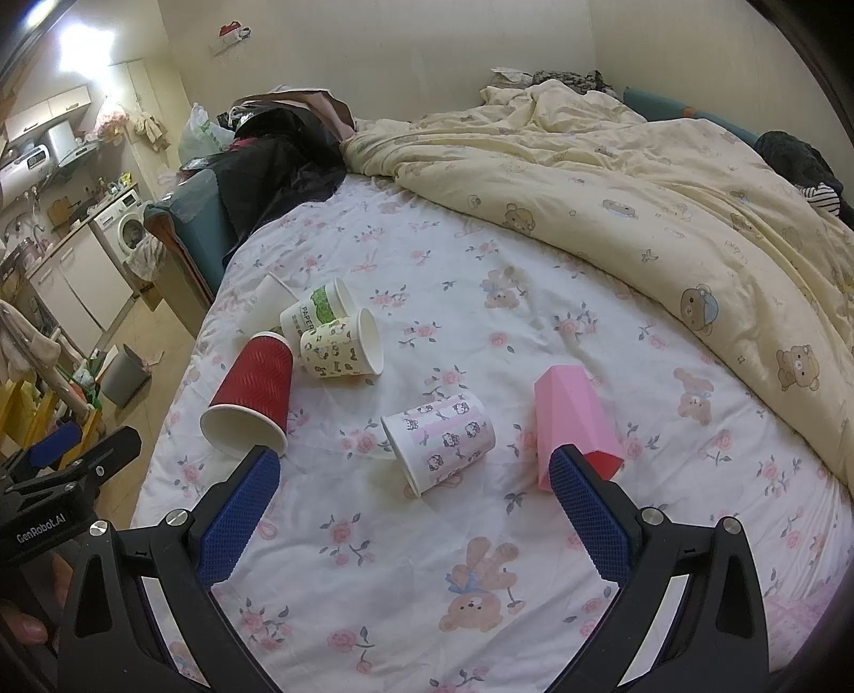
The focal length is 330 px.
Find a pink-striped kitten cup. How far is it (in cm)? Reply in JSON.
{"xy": [445, 440], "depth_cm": 22.7}
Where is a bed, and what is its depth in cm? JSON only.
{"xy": [405, 538], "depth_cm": 23.4}
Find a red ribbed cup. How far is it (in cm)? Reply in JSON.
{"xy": [251, 397], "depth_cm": 26.6}
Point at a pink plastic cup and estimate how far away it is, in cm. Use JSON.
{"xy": [571, 426], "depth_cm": 21.7}
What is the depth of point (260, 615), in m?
0.19
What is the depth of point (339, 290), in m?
0.36
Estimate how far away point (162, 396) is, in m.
1.11
